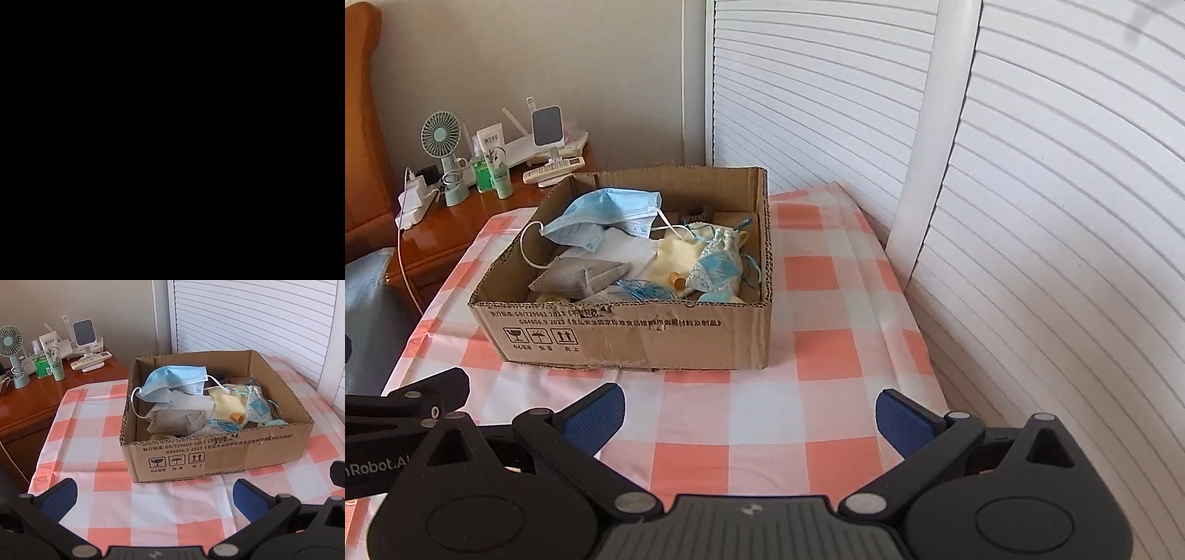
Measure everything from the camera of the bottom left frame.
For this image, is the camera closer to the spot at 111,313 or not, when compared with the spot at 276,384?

no

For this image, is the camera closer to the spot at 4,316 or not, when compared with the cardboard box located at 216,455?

no

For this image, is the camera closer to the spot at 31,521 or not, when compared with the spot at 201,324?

yes

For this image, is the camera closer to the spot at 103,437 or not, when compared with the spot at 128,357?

yes

